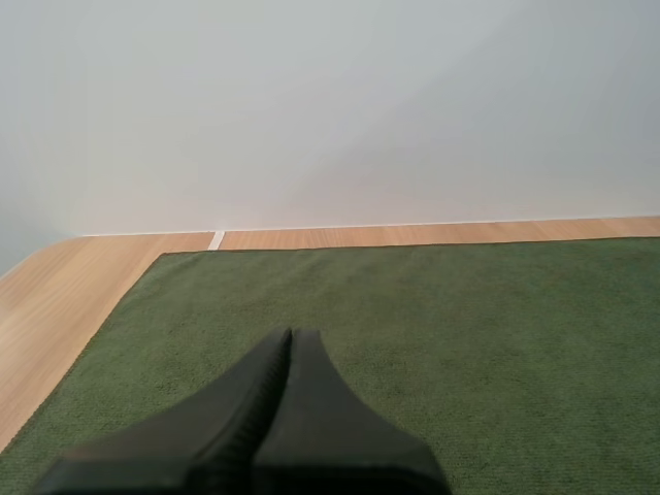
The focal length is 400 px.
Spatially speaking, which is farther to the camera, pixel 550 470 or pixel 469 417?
pixel 469 417

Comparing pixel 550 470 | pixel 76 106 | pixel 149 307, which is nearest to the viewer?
pixel 550 470

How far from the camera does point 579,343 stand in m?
0.31

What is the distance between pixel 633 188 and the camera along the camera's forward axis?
0.47 meters

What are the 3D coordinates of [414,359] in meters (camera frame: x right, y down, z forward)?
(0.058, 0.086, 0.301)

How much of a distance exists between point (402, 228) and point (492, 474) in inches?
11.97

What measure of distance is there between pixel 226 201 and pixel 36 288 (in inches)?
8.37

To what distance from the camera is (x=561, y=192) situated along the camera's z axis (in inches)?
18.69

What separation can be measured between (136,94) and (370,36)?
24.7 centimetres

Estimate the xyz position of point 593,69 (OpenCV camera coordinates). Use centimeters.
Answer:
(26.2, -17.9, 40.5)

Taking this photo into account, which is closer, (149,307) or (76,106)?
(149,307)

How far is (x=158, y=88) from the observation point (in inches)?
16.18

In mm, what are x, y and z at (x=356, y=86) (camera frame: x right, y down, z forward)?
(20, -164, 412)

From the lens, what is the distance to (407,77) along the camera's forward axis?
1.338 ft

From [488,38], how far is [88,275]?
47.7 centimetres

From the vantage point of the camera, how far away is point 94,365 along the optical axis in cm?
30.7

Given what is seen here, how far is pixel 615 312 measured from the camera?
13.24 inches

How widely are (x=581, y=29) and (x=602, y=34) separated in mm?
23

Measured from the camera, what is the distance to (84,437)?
254mm

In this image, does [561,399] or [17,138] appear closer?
[561,399]

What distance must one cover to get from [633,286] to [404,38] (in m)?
0.32

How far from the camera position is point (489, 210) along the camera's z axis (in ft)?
1.60

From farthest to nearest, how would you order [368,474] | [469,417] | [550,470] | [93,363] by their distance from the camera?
[93,363] → [469,417] → [550,470] → [368,474]
